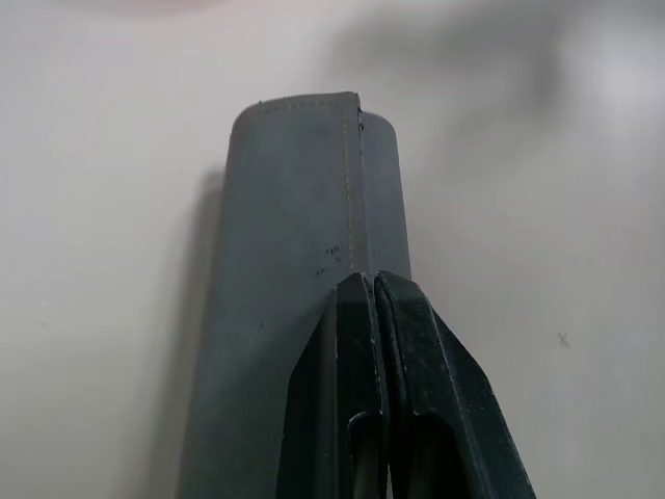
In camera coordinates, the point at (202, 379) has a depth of 9.8 cm.
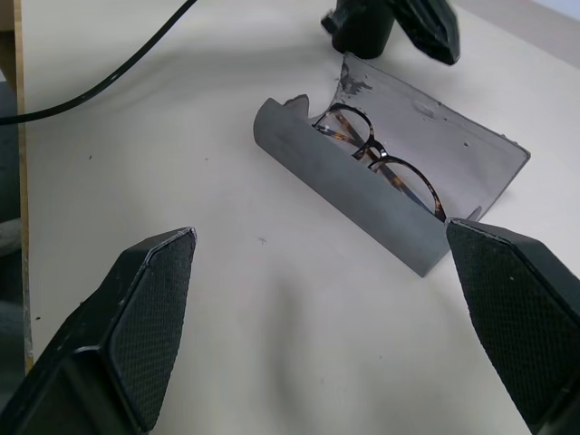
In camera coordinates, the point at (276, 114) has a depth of 25.3 cm.
